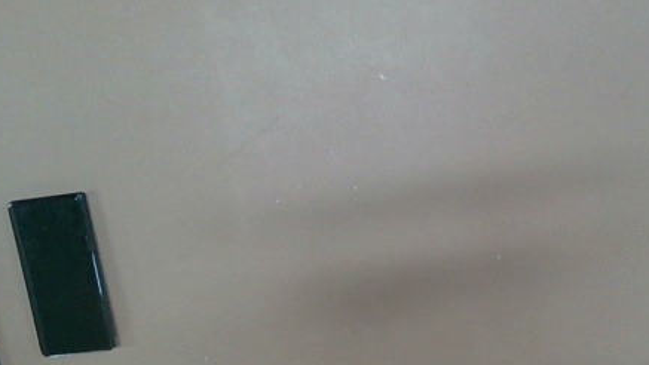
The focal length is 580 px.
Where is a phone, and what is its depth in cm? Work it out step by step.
Position in the image: (54, 235)
Edges: (46, 198), (80, 352)
Size in the image = sqrt((80 - 46)**2 + (352 - 198)**2) = 158 px
Real size ~ 15.6 cm
Distance from the camera = focal length * real size / size in the image = 580 * 15.6 / 158 = 57.3 cm
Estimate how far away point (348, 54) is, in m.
0.521
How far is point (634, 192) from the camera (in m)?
0.544
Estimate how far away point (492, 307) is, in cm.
56.5
